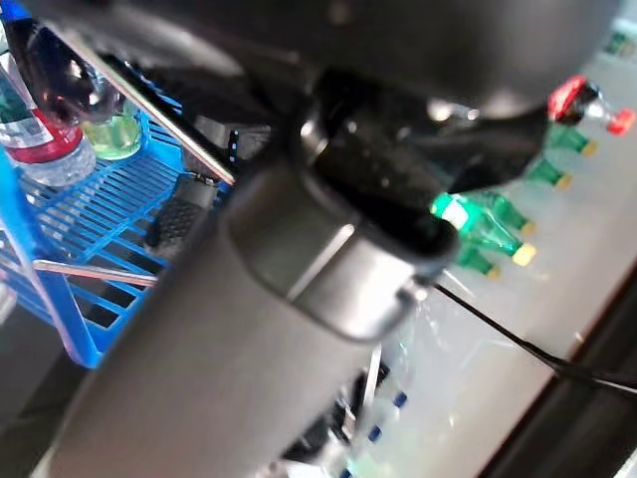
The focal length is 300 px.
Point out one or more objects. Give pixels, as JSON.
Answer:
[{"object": "red-labelled clear bottle", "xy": [46, 159]}]

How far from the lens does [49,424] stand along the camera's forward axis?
28.43 inches
